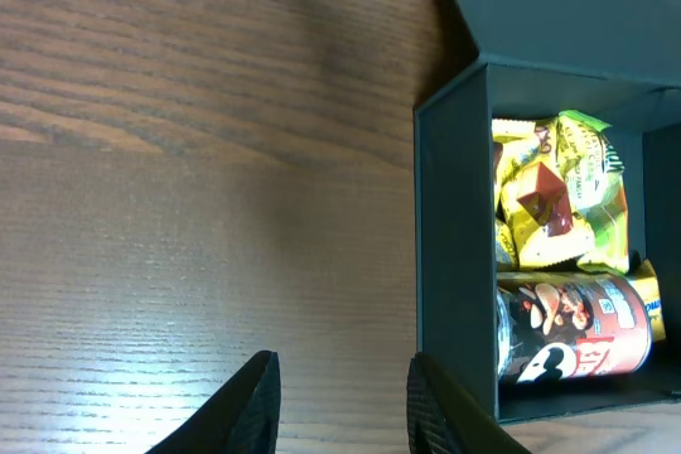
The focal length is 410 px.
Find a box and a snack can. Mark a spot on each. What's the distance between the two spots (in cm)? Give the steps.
Box: at (622, 61), depth ≈ 23.5 cm
Snack can: at (574, 323), depth ≈ 21.9 cm
Difference across the image ≈ 15.3 cm
Depth difference = 23.5 - 21.9 = 1.6 cm
Straight-line distance = sqrt(difference across the image^2 + depth difference^2) = sqrt(15.3^2 + 1.6^2) = 15.4 cm
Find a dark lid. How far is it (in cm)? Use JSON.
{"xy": [636, 39], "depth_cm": 25.1}
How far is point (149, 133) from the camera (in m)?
0.240
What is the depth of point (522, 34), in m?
0.222
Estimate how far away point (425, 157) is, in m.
0.270
